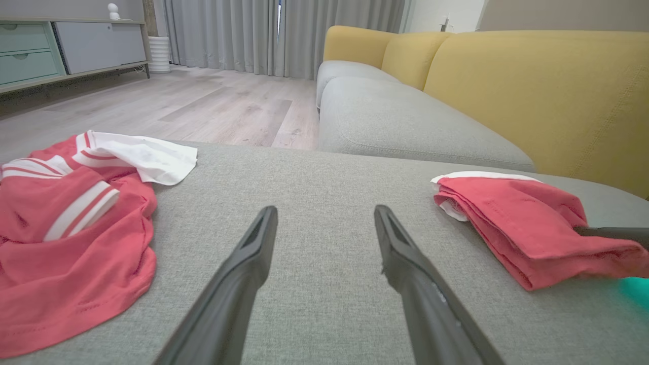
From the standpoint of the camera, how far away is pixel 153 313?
157 millimetres

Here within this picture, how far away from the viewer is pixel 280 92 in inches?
98.12

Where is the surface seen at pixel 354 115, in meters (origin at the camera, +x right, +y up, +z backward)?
(0.090, 0.232, -0.737)

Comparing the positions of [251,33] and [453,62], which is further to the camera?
[251,33]

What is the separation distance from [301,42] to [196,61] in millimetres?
1434

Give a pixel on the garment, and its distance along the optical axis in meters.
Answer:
[523, 233], 0.200 meters

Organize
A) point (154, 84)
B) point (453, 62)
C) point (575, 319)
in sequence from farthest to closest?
point (154, 84), point (453, 62), point (575, 319)

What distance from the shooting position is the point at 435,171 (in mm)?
389

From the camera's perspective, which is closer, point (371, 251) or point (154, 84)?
point (371, 251)

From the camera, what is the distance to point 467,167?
447mm

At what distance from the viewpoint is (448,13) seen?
1.912 metres

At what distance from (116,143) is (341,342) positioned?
32.5 cm

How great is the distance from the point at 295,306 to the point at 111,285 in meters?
0.125

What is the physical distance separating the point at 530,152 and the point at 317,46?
3.203 meters

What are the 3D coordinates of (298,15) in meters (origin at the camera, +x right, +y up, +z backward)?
(-0.320, 2.234, -3.069)

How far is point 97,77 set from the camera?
2178 mm

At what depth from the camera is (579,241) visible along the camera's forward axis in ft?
0.613

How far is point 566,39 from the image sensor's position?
2.176 ft
